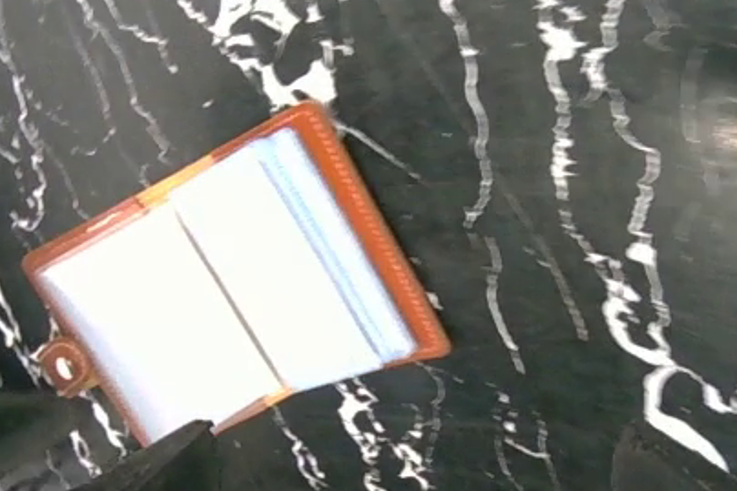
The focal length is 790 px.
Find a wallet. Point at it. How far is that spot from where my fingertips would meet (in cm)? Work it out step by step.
Where the fingertips would meet: pixel (414, 433), depth: about 14.9 cm
Wallet: pixel (232, 294), depth: about 31.8 cm
Forward = object depth - fingertip depth = 31.8 - 14.9 = 16.9 cm
Right of the fingertips: about -7.5 cm
Down from the fingertips: about -3.4 cm
Distance = sqrt(forward^2 + right^2 + down^2) = sqrt(16.9^2 + (-7.5)^2 + (-3.4)^2) = 18.8 cm
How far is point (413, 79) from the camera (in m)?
0.254
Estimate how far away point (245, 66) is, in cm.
27.9
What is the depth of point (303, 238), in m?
0.288
